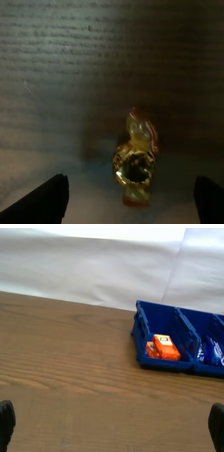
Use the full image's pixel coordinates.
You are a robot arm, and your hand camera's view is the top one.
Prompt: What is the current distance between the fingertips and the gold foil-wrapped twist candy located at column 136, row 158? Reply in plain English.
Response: From the fingertips, the distance to the gold foil-wrapped twist candy located at column 136, row 158 comes to 0.011 m.

